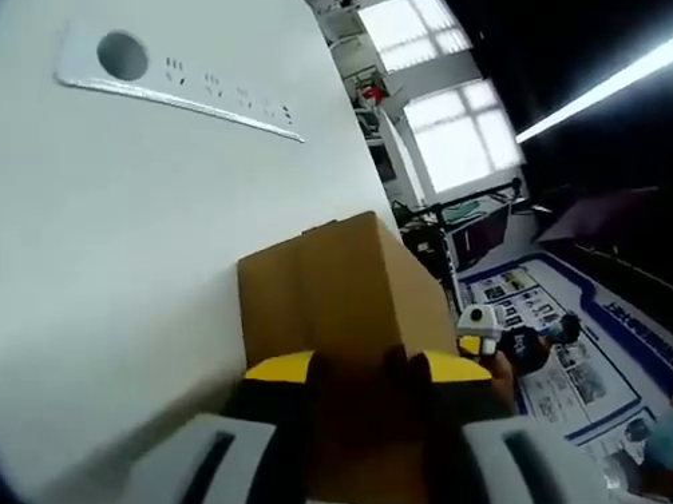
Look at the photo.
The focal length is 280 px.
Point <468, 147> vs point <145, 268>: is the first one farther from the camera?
Yep
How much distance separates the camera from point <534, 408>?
Depth: 6 ft.
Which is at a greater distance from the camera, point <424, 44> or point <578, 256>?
Point <424, 44> is the farther one.
